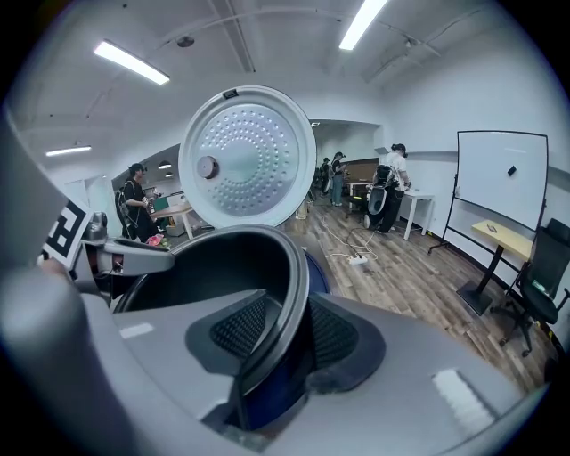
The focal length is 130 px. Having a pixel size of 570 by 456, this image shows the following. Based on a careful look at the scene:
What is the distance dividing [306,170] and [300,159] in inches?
0.81

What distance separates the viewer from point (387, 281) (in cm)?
117.2

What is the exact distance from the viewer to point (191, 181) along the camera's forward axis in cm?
23.3

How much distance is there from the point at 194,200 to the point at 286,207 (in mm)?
190

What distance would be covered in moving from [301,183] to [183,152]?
24.3 cm

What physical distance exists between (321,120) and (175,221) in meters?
3.953

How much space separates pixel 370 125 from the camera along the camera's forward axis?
2233 millimetres

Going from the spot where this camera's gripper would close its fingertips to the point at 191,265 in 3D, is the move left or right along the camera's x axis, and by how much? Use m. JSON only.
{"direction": "left", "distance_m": 0.122}

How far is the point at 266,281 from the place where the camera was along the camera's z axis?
0.500 ft

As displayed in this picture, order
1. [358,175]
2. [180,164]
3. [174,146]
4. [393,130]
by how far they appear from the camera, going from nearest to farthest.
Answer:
[180,164] → [393,130] → [174,146] → [358,175]

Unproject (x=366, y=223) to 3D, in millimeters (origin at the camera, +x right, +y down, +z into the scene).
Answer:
(1504, -48, 2338)

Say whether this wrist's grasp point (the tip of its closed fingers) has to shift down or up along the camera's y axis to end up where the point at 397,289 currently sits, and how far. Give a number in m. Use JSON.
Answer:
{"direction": "down", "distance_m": 0.582}

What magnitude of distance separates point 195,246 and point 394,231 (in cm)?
287.9

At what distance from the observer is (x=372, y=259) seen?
153.4 centimetres

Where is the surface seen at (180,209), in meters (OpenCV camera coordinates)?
(-1.852, -0.291, 1.965)

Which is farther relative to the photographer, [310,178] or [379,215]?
[379,215]

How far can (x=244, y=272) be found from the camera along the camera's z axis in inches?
6.38

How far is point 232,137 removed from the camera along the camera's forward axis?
0.206 meters

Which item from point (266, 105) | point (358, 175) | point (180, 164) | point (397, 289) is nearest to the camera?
point (266, 105)

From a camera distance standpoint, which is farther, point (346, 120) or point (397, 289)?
point (346, 120)

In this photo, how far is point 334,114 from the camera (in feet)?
6.954

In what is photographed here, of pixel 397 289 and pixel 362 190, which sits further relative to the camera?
pixel 362 190

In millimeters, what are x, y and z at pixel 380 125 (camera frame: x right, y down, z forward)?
(2020, -2194, 2140)

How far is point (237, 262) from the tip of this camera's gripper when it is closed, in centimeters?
8.0

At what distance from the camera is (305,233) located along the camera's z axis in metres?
2.391

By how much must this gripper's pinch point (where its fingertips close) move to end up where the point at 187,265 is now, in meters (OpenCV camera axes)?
(-0.127, 0.000, 0.046)
